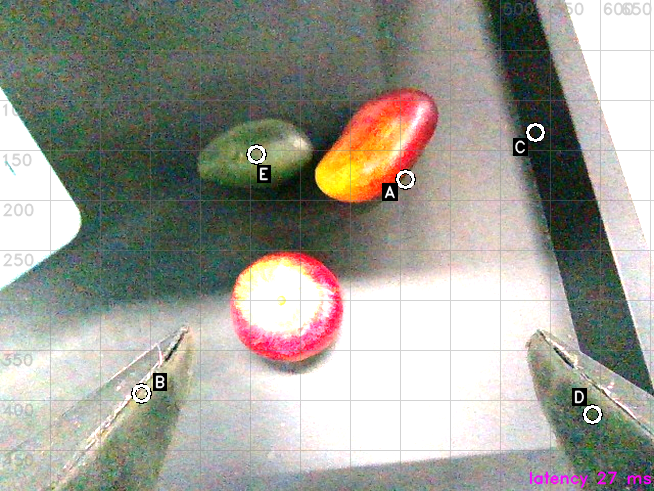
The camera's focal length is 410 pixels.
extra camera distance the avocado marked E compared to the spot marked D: 254 mm
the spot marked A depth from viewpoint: 368 mm
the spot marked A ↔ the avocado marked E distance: 134 mm
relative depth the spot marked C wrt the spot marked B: 283 mm
